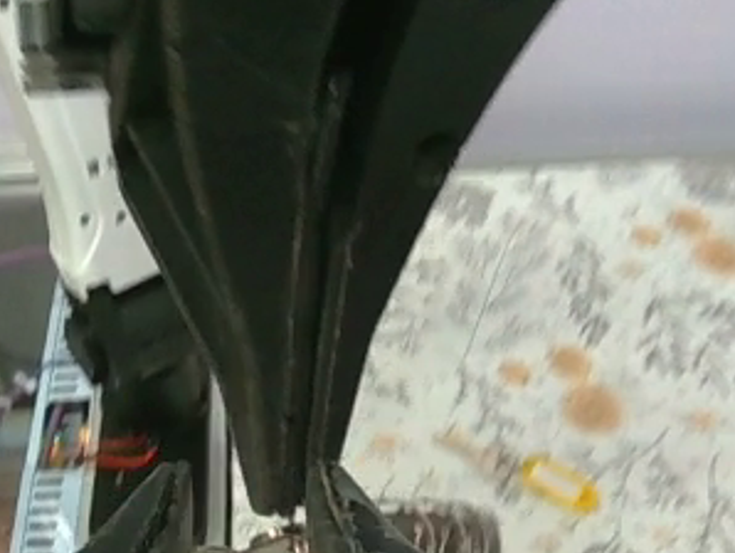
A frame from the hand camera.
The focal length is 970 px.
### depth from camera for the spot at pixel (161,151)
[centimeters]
I'd say 17.0 centimeters.

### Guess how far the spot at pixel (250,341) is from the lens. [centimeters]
Estimated at 15.7 centimeters.

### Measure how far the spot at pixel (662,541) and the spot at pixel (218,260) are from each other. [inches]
Best guess: 19.3 inches.

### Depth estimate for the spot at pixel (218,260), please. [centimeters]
Roughly 14.7 centimeters from the viewpoint.

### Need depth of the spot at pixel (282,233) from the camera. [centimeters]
I'd estimate 14.6 centimeters.

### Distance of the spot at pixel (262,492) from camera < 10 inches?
Yes.

